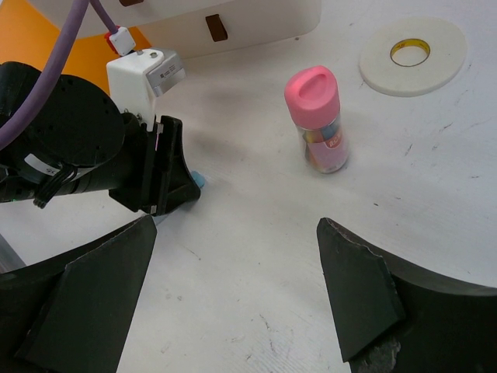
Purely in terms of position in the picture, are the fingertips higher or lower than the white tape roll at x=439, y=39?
lower
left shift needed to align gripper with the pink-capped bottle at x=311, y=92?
no
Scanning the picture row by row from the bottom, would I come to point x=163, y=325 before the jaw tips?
yes
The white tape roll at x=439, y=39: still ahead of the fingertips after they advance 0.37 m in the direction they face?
no
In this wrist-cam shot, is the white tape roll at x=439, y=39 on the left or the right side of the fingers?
right
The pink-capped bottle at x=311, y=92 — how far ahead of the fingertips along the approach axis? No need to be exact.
approx. 0.12 m
